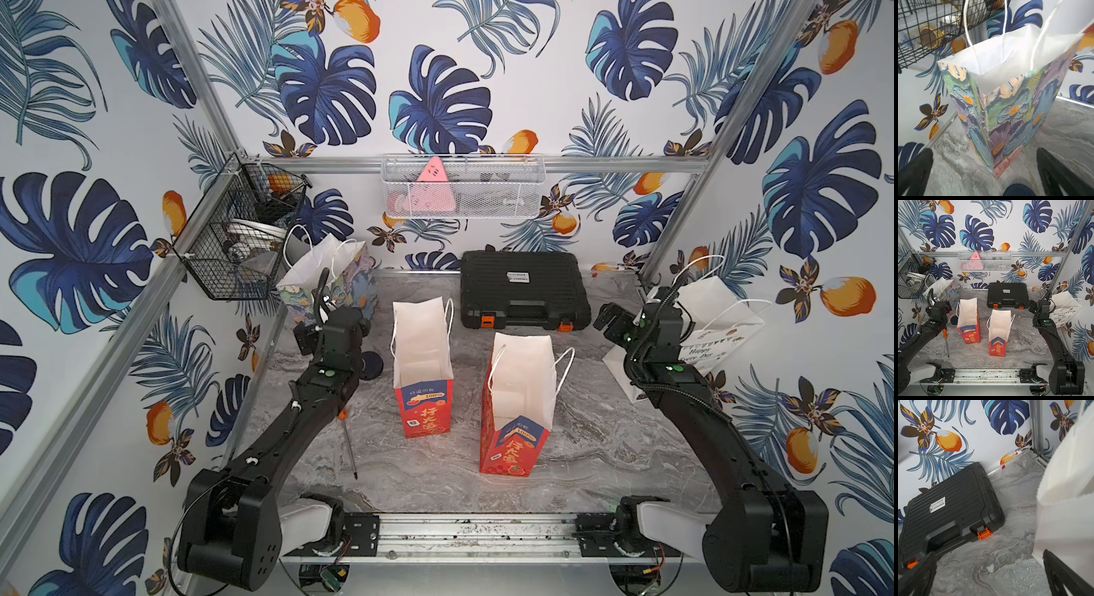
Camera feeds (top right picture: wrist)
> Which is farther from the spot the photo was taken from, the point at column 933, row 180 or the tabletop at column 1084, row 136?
The tabletop at column 1084, row 136
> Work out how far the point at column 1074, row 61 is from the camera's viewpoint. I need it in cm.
39.9 centimetres
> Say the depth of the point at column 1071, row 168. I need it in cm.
29.9 centimetres
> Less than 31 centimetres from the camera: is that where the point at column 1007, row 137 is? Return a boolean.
True
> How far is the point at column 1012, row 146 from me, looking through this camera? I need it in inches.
9.2 inches
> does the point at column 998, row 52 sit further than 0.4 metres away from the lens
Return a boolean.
False
